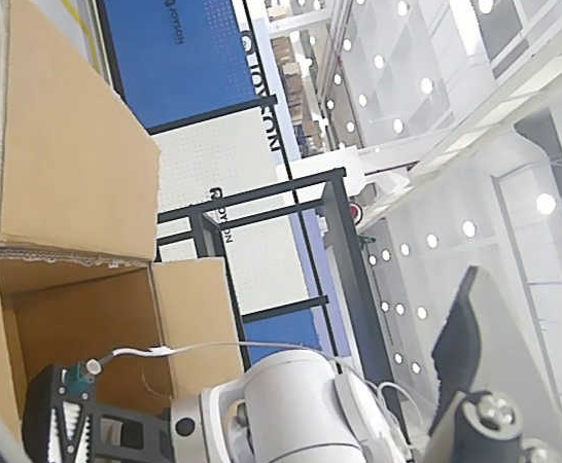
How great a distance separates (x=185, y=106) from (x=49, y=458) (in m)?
3.22

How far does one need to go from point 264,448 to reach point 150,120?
10.443ft

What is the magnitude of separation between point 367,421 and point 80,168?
246 mm

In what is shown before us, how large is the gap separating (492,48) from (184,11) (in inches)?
125.41

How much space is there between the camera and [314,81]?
5.68 meters

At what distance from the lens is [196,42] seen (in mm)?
3300

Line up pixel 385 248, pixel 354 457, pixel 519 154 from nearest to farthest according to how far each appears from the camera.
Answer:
pixel 354 457 < pixel 519 154 < pixel 385 248

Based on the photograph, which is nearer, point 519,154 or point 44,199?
point 44,199

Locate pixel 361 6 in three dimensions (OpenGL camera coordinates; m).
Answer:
(0.880, 2.464, -5.586)

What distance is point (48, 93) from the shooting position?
0.779ft

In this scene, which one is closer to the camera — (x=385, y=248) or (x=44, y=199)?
(x=44, y=199)

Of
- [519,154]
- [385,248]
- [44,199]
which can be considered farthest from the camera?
[385,248]

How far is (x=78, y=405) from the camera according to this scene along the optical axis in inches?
10.37

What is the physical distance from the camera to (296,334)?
120.32 inches

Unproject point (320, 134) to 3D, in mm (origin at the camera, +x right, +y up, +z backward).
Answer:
(439, 1094, -5702)

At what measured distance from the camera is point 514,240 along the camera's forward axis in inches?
216.45

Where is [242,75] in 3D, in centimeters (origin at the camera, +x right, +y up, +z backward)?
(-25.6, 102.7, -327.9)

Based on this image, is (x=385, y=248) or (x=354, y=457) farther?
(x=385, y=248)

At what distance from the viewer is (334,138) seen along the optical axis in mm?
5753

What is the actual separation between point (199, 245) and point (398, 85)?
204.20 inches

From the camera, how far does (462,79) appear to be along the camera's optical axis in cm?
524.5

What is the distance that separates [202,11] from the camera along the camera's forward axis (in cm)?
332.0

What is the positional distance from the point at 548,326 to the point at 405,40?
338.9cm
